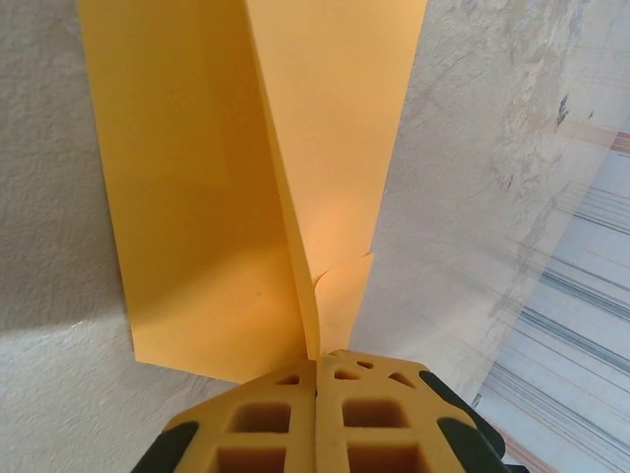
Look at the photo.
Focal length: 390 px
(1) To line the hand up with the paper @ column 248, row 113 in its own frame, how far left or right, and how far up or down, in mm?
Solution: left by 15 and up by 58
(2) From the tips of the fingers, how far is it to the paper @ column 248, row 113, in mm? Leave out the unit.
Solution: 64
